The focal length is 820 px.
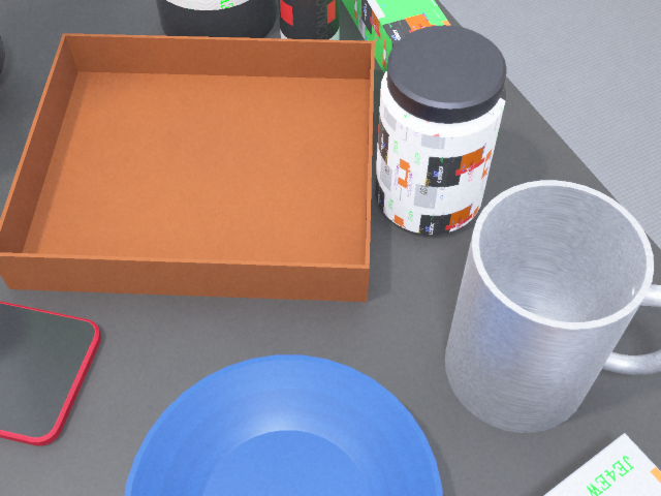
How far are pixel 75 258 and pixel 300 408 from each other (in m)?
0.149

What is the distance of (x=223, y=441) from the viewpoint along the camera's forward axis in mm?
423

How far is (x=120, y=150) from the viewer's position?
21.28 inches

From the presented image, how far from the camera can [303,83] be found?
1.882ft

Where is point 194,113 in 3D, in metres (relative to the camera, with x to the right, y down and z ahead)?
(-0.092, -0.091, 0.559)

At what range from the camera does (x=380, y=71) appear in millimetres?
584

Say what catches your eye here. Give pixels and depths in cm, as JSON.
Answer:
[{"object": "jar", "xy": [438, 127], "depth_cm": 42.4}, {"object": "tray", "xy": [196, 169], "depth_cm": 53.0}]

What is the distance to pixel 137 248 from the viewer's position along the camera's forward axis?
49.6 centimetres

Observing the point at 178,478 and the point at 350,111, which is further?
the point at 350,111

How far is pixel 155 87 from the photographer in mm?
573

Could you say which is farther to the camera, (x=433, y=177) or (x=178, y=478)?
(x=433, y=177)

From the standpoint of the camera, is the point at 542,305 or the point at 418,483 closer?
the point at 418,483

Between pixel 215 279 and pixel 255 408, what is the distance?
0.079m

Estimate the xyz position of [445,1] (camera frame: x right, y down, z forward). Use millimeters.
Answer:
(257, -550, 1838)

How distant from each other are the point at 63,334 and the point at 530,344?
256 millimetres

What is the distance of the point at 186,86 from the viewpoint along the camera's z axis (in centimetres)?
57.3

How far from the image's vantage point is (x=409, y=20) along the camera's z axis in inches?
21.92

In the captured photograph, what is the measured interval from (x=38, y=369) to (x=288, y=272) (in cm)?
14.5
